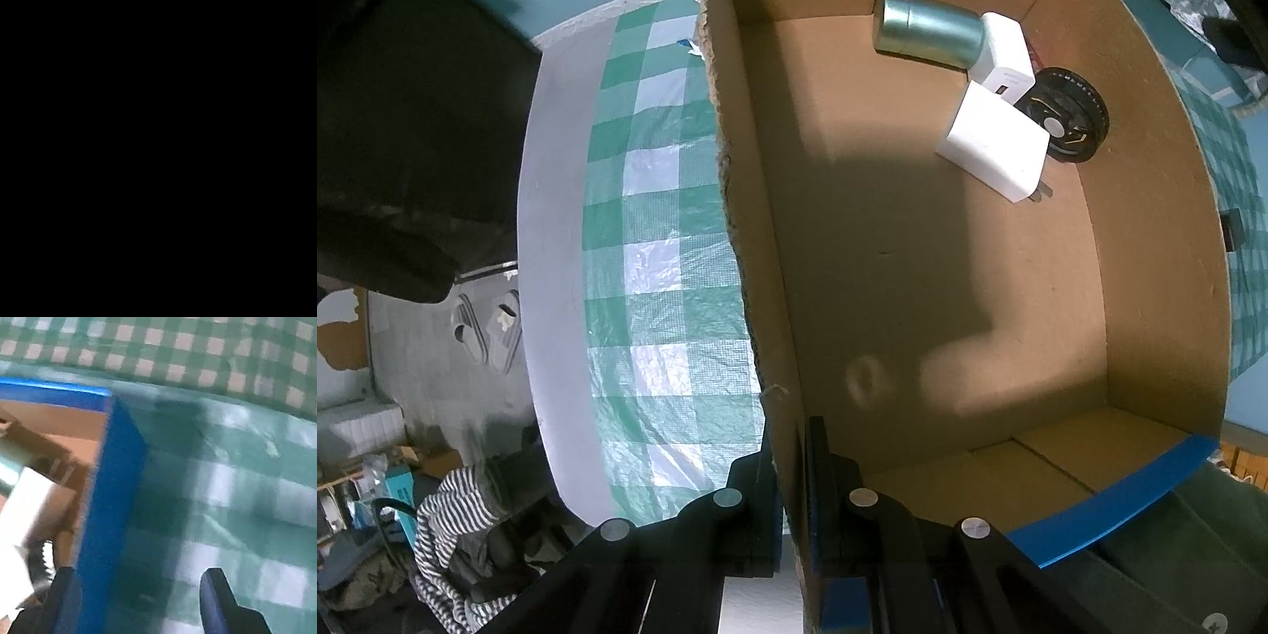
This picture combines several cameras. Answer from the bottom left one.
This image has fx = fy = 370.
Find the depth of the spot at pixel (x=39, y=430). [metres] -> ~0.281 metres
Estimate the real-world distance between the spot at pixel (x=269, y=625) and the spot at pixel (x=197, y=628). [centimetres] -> ~5.3 centimetres
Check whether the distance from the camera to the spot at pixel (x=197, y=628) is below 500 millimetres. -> yes
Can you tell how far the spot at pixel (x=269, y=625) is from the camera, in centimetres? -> ~24.5 centimetres
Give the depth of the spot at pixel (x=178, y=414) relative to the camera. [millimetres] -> ~278 millimetres
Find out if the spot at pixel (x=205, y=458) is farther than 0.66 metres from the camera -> no
